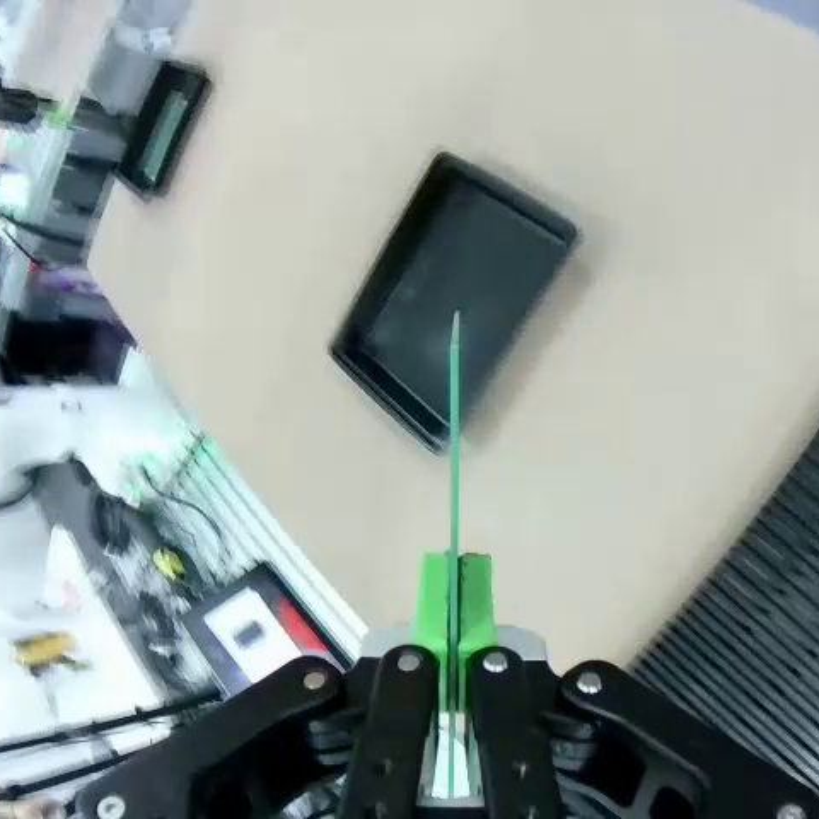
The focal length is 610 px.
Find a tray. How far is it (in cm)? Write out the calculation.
Position in the image: (475, 248)
Endpoints: (381, 405), (513, 186)
Size in the image = sqrt((513 - 381)**2 + (405 - 186)**2) = 256 px
Actual size ~ 19.1 cm
Depth = focal length * actual size / size in the image = 610 * 19.1 / 256 = 45.5 cm
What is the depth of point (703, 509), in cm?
36.1
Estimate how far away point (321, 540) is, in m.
0.549
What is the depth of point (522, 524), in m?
0.433
